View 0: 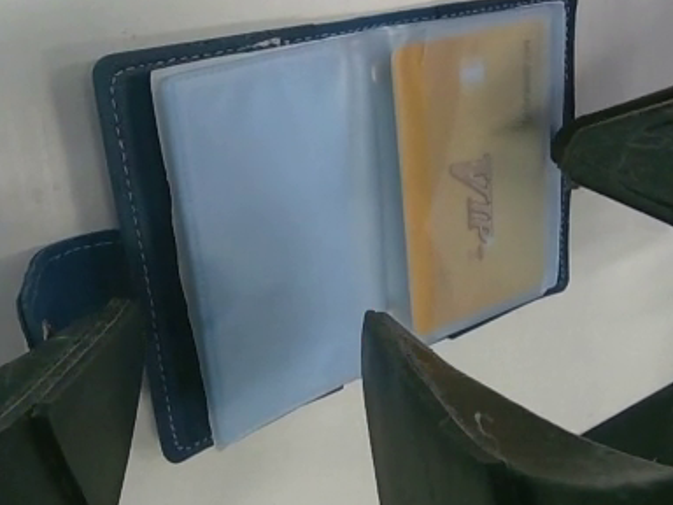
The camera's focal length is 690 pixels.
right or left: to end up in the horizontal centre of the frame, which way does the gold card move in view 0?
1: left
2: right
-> 1
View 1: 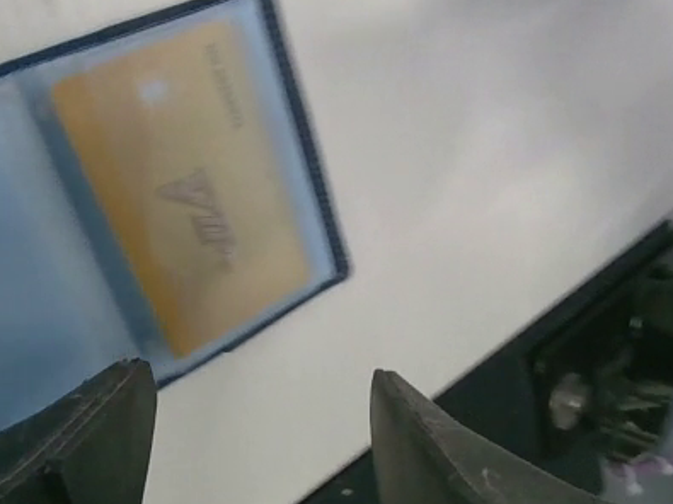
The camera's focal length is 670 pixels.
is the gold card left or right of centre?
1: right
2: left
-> 2
